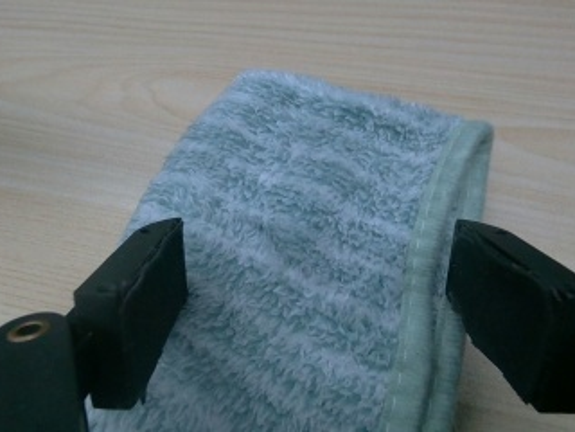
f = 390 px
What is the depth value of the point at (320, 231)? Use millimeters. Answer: 107
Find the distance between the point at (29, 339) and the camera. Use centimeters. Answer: 6
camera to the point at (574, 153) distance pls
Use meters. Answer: 0.15
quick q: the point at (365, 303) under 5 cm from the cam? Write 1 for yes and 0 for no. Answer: 0
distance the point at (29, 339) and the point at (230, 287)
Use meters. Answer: 0.05
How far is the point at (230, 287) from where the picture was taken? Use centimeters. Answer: 10
